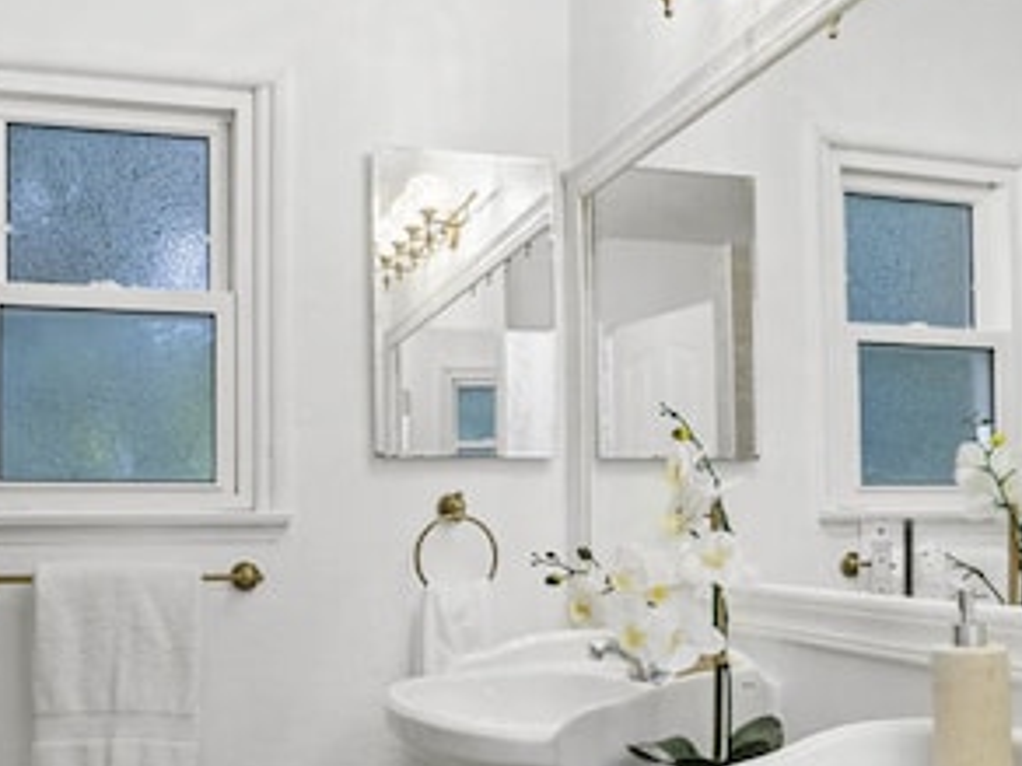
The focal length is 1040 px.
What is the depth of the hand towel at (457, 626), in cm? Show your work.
Opposite edges: (440, 579), (440, 670)
Actual size ≈ 18.1 cm
Size in pixels = 670 - 579 = 91 px
Distance = focal length * actual size / size in pixels = 1040 * 18.1 / 91 = 206.9 cm
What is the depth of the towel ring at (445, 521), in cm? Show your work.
Opposite edges: (462, 491), (419, 584)
Actual size ≈ 21.1 cm
Size in pixels = sqrt((462 - 419)^2 + (584 - 491)^2) = 102 px
Distance = focal length * actual size / size in pixels = 1040 * 21.1 / 102 = 215.1 cm
